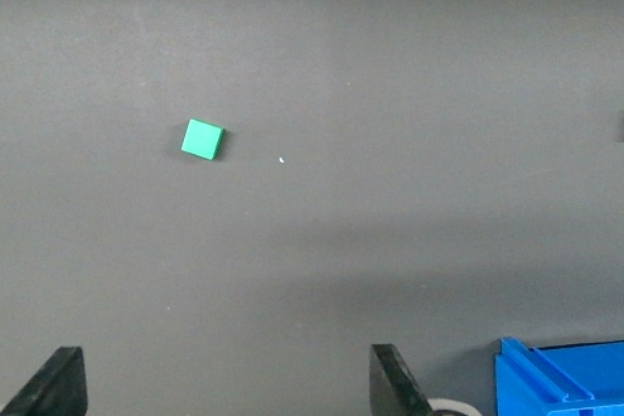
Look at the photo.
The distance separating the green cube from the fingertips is 0.392 m.
